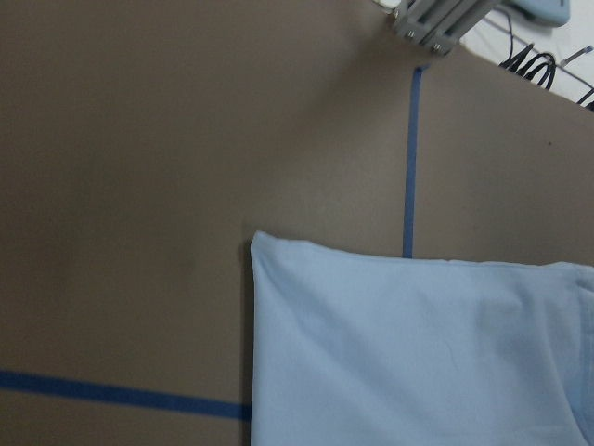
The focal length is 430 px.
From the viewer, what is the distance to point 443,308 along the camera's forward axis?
14.07 inches

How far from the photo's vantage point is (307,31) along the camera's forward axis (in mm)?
396

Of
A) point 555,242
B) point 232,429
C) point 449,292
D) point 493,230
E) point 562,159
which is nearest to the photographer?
point 232,429

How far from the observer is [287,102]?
363mm

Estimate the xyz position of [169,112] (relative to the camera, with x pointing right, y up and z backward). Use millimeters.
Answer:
(-95, 83, -320)

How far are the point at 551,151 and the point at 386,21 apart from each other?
23.4cm

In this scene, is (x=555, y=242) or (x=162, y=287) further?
(x=555, y=242)

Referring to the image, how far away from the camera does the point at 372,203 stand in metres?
0.367

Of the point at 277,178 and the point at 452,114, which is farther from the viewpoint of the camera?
the point at 452,114

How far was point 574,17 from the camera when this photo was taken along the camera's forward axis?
79.9cm

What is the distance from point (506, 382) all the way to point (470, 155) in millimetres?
212

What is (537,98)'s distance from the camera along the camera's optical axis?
50.2 centimetres

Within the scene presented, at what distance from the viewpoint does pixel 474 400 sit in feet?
1.127

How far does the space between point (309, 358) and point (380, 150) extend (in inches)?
7.58

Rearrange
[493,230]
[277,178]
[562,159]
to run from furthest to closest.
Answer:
[562,159], [493,230], [277,178]

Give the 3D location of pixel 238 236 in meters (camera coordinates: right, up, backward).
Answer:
(-0.042, -0.008, -0.313)

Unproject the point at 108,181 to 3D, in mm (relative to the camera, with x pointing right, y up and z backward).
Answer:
(-127, 29, -289)

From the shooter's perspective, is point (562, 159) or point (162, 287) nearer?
point (162, 287)

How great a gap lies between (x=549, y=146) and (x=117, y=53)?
44.9cm

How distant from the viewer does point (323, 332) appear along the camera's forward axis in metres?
0.311

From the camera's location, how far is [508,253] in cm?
41.1

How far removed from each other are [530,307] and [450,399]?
0.405ft

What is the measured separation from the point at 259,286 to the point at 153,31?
214 mm
